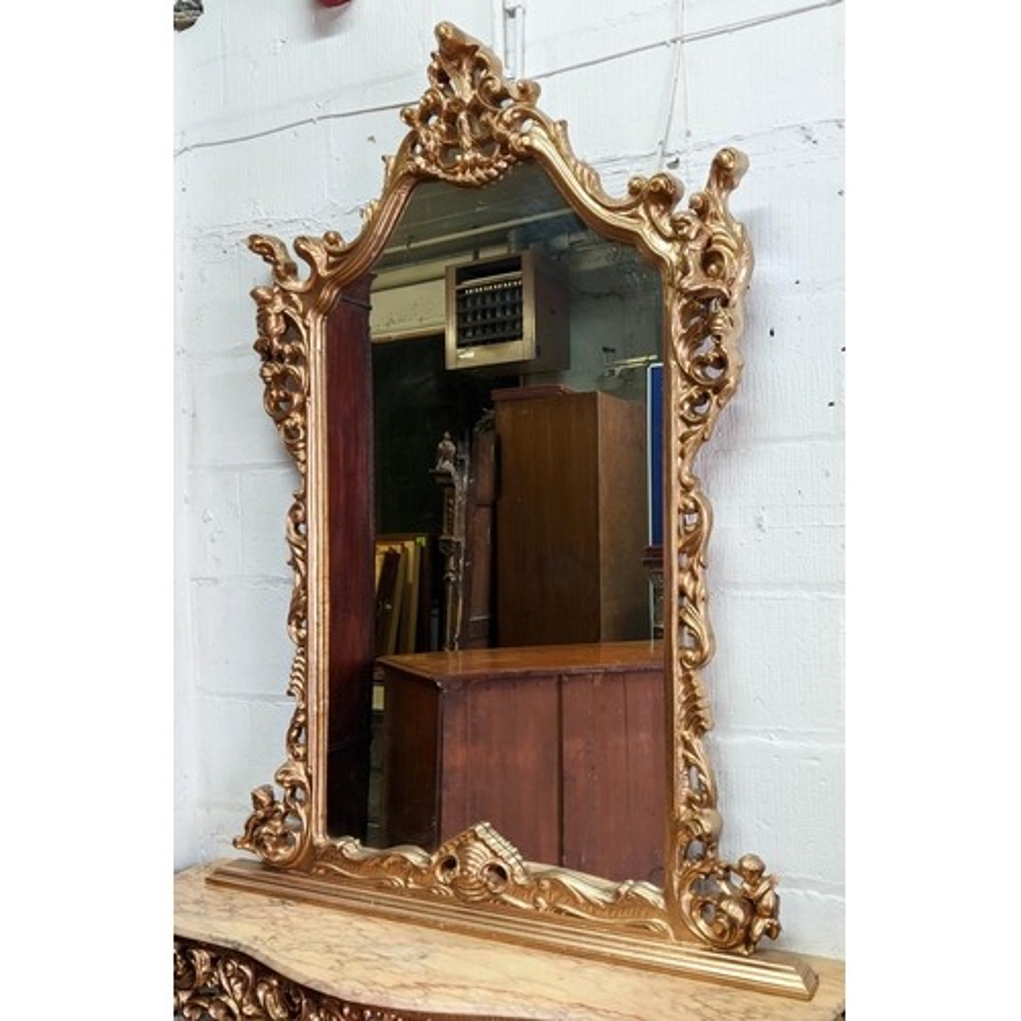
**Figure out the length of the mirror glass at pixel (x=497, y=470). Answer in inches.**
Approximately 42.2in

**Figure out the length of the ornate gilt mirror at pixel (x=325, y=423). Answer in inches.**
Approximately 56.9in

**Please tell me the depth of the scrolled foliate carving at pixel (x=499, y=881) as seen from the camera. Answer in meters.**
Approximately 2.503m

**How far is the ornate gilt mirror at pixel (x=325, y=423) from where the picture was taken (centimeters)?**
Approximately 274.1cm

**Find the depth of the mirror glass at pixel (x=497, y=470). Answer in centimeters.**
Approximately 256.2cm

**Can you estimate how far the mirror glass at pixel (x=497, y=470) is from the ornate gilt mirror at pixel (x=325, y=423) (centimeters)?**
Approximately 35.7cm

